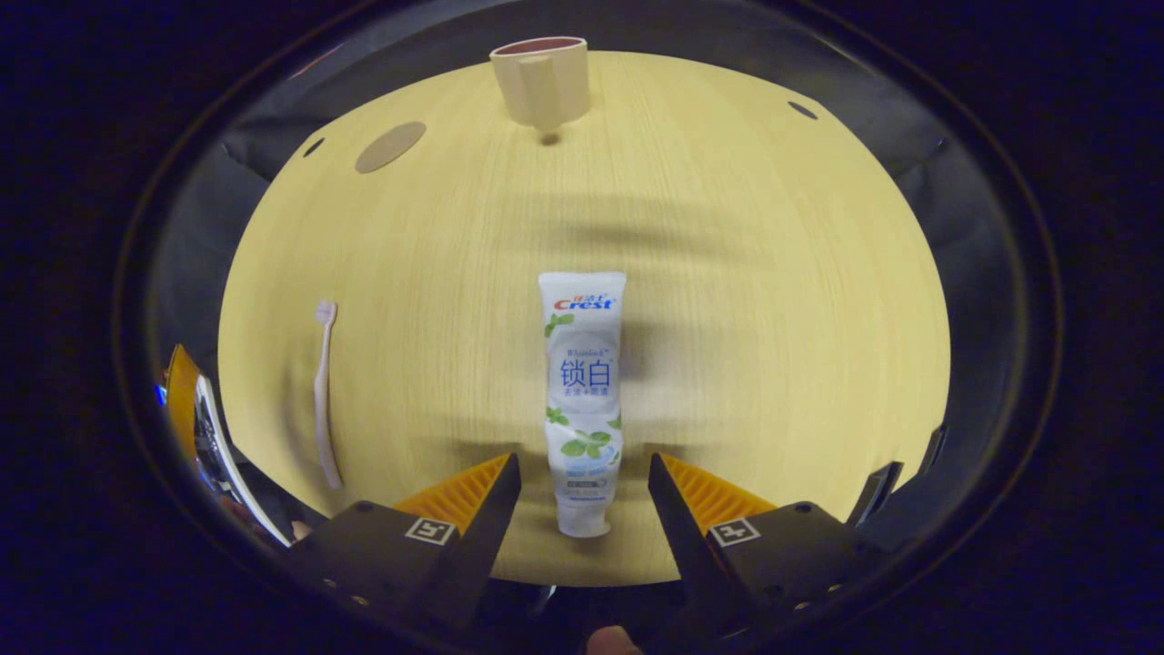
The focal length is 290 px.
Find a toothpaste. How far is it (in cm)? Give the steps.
Pixel: (582, 392)
Opposite edges: (546, 405), (619, 405)
Span in pixels = 619 − 546 = 73 px
Real span ≈ 3.4 cm
Distance from the camera = focal length × real span / span in pixels = 290 × 3.4 / 73 = 13.5 cm
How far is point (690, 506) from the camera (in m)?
0.09
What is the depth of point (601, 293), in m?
0.14
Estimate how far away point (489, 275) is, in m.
0.17
